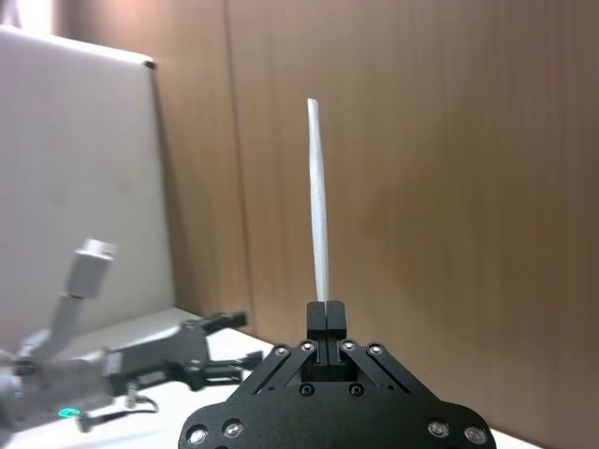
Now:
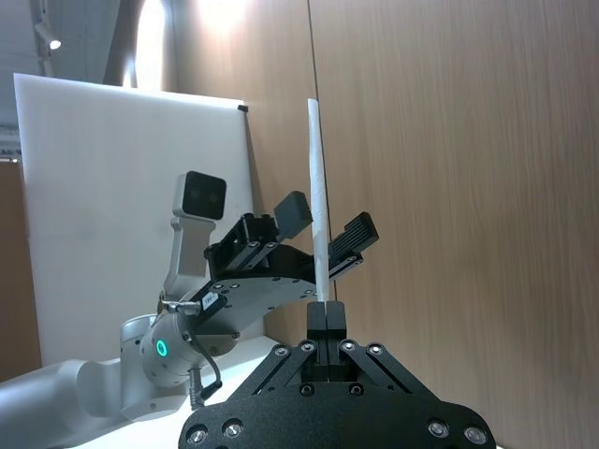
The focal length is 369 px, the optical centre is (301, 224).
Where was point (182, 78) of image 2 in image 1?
[78, 23]
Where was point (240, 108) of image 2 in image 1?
[147, 64]
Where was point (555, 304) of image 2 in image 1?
[441, 263]
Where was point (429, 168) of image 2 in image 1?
[337, 136]
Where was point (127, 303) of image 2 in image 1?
[13, 278]
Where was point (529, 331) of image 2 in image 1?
[419, 288]
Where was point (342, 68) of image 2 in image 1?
[255, 29]
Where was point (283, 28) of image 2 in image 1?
out of view
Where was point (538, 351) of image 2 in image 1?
[426, 305]
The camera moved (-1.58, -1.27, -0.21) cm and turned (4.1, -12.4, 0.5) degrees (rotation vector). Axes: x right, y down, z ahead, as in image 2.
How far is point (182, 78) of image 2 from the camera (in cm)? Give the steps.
In image 1: (78, 23)
Lens distortion: small
Without the rotation = (78, 23) rotated by (-4.1, 12.4, -0.5) degrees = (180, 74)
Parallax in y = 74 - 78 = -4 px, too small to triangulate
Estimated depth ~ 154.5 cm
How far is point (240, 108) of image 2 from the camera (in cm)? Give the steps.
In image 1: (147, 64)
Lens distortion: small
Without the rotation = (147, 64) rotated by (-4.1, 12.4, -0.5) degrees = (236, 104)
Parallax in x = 236 - 240 = -4 px, too small to triangulate
Estimated depth ~ 108.9 cm
